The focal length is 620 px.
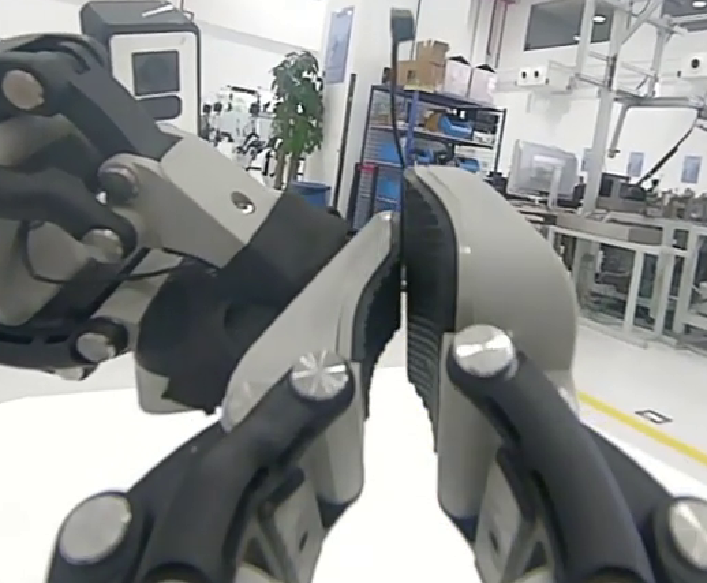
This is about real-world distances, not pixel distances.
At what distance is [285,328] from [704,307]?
4.441 meters

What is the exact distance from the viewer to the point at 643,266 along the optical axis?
3.975m

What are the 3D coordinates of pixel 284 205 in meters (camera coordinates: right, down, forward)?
(-0.015, -0.021, 0.139)

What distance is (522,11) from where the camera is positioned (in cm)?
657.1

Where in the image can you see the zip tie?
(397,77)

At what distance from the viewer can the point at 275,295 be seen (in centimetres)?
13.1

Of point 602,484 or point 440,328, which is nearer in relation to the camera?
point 602,484

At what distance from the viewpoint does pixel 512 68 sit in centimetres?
646.4

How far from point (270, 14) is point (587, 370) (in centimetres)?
606.8

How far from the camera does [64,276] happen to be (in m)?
0.149

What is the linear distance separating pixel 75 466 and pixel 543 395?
0.501 metres

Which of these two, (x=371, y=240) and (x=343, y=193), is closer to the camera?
(x=371, y=240)

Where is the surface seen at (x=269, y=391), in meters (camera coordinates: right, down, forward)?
(-0.011, 0.012, 0.086)

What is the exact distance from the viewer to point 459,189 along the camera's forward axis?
3.96 inches

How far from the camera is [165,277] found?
0.472 feet

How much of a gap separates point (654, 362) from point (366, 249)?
147.74 inches

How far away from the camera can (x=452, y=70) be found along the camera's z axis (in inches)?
198.21

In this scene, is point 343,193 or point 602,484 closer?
point 602,484
